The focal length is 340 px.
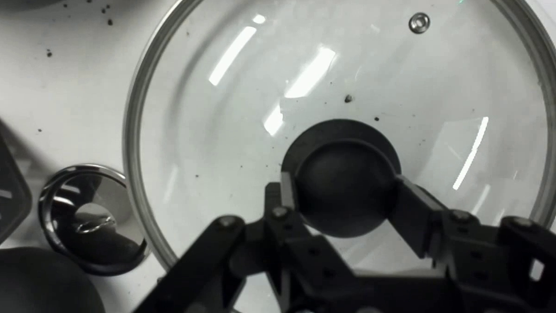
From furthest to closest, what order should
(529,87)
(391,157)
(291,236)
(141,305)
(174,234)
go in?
(174,234)
(529,87)
(391,157)
(291,236)
(141,305)

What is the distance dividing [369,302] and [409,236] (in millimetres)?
75

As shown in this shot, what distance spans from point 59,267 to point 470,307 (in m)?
0.288

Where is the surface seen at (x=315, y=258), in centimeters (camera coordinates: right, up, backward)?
(1.1, -2.9, -9.5)

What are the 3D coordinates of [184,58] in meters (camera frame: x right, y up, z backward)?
(-0.067, 0.070, -0.245)

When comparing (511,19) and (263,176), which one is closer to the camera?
(511,19)

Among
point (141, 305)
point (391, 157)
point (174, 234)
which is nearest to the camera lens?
point (141, 305)

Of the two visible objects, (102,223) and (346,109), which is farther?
(102,223)

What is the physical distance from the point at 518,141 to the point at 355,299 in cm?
23.2

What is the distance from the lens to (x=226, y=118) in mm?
255

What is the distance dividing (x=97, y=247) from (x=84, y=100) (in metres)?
0.123

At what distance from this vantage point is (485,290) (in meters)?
0.083

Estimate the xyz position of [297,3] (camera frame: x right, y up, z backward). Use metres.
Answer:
(0.013, 0.105, -0.232)

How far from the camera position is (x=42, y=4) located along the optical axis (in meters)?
0.243

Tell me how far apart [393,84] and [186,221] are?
0.192 metres

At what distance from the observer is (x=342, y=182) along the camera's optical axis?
0.511 ft

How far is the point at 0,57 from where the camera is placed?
255mm

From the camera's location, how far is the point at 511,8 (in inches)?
7.23

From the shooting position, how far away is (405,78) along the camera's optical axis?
239 mm

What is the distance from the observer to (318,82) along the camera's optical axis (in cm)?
24.4

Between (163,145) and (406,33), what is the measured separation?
195 millimetres

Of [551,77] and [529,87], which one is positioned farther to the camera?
[529,87]

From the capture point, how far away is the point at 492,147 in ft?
0.816
